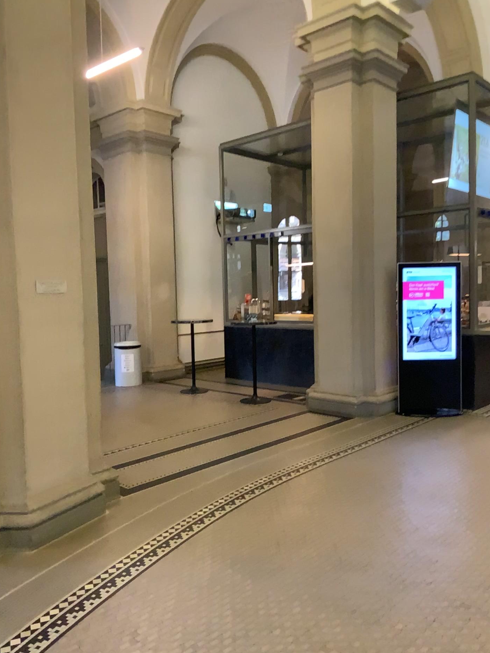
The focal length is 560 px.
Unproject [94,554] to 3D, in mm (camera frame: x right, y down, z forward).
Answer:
(-873, 1322, 3246)

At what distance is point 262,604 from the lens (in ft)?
8.89

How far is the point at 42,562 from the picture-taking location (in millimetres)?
3170

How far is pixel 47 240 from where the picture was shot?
3.55 m

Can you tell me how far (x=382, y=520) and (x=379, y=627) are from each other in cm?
116

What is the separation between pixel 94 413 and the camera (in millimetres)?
3900

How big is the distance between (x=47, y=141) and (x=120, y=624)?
9.24 ft

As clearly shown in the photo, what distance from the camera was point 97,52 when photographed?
4049mm

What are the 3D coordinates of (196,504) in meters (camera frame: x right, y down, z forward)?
(-0.34, 1.27, 3.97)

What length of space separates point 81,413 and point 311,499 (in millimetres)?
1737

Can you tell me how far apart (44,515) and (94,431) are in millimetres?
681

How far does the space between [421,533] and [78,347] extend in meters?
2.49

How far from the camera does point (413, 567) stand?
119 inches

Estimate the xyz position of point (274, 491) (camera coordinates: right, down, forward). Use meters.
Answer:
(0.23, 1.24, 4.20)

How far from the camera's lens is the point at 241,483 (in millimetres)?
4391

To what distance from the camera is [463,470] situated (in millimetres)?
4574

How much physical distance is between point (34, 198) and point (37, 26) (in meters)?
1.07

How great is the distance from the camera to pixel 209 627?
2.52 metres
